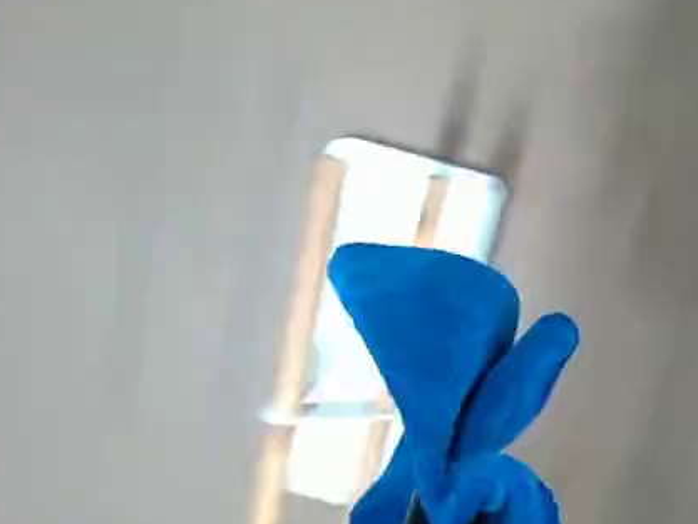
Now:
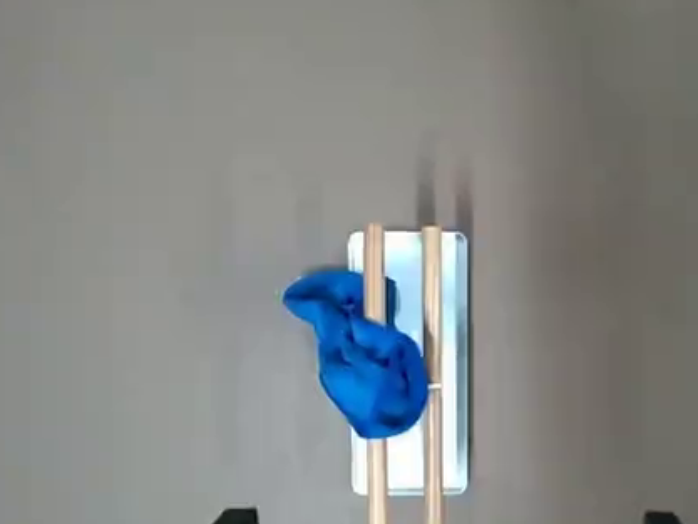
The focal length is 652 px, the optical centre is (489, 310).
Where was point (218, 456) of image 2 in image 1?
[108, 381]
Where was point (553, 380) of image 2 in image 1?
[570, 414]
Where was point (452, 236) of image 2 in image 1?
[489, 182]
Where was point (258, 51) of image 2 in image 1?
out of view
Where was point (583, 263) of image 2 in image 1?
[663, 270]
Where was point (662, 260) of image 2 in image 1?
out of view
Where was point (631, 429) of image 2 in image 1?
[654, 504]
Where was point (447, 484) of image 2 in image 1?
hidden
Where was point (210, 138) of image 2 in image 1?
out of view
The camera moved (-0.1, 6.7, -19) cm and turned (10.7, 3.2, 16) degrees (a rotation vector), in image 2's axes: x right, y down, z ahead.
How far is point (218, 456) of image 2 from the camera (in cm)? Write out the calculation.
Match in image 1: (108, 381)
Lens distortion: small
Corrected for the turn = (108, 381) rotated by (-10.7, -3.2, -16) degrees = (90, 631)
Shift in y = 631 - 456 = 175 px
Pixels from centre = 631 - 310 = 321 px
Depth = (focal length * move down - pixels from centre * move ahead) / shift = (652 * 6.7 - 321 * (-19)) / 175 = (4368.4 - (-6099)) / 175 = 10467.4 / 175 = 59.8 cm
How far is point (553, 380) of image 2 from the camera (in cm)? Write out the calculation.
Match in image 1: (570, 414)
Lens distortion: small
Corrected for the turn = (570, 414) rotated by (-10.7, -3.2, -16) degrees = (580, 519)
Shift in y = 519 - 380 = 139 px
Pixels from centre = 519 - 310 = 209 px
Depth = (focal length * move down - pixels from centre * move ahead) / shift = (652 * 6.7 - 209 * (-19)) / 139 = (4368.4 - (-3971)) / 139 = 8339.4 / 139 = 60.0 cm
